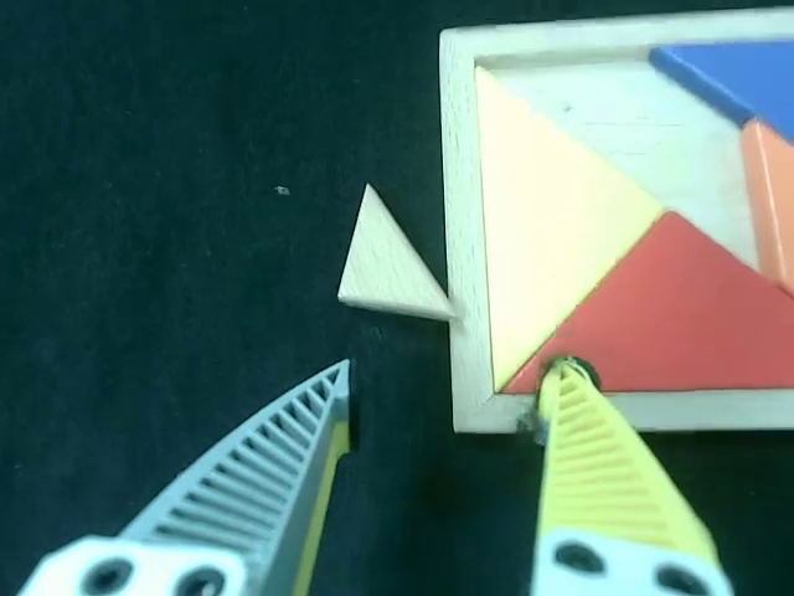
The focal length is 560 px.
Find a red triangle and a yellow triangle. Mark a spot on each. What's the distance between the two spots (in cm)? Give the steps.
Red triangle: at (670, 311), depth: about 14.5 cm
Yellow triangle: at (545, 235), depth: about 15.4 cm
Offset across the image: about 3.6 cm
Depth offset = 15.4 - 14.5 = 0.9 cm
Total distance = sqrt(offset across the image^2 + depth offset^2) = sqrt(3.6^2 + 0.9^2) = 3.7 cm
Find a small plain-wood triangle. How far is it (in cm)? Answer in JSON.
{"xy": [383, 266], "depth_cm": 15.3}
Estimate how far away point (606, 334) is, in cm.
14.5
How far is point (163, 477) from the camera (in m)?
0.151
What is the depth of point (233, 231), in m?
0.168
